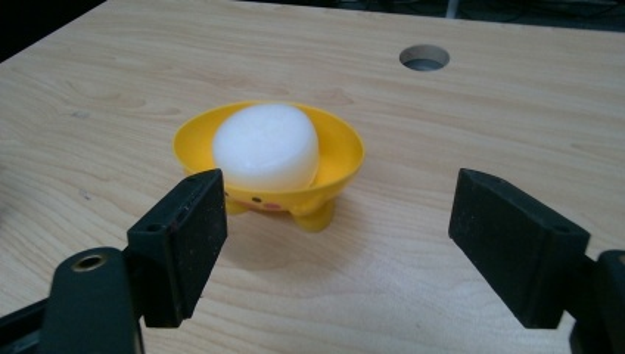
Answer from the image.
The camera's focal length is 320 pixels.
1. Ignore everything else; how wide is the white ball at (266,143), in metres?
Approx. 0.062m.
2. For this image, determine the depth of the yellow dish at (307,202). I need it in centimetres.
Approx. 18.2cm.
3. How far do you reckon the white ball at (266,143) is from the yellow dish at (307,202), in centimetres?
Approx. 4.1cm.
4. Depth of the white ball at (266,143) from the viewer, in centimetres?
Approx. 18.3cm.
